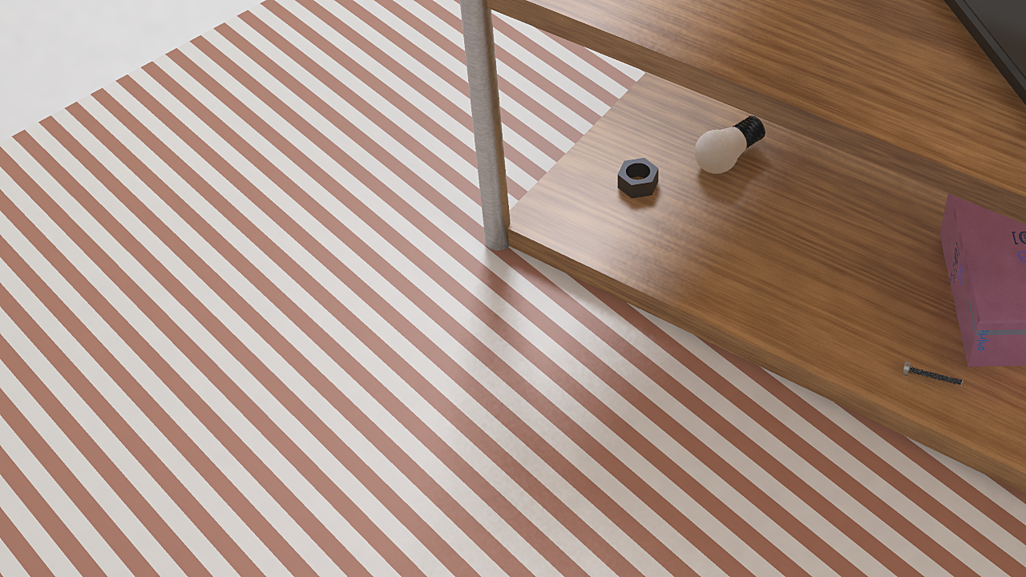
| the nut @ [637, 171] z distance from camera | 70.9 centimeters |
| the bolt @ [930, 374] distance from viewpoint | 62.1 centimeters |
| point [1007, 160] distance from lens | 51.6 centimeters |
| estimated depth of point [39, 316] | 69.3 centimeters |
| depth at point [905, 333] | 64.0 centimeters |
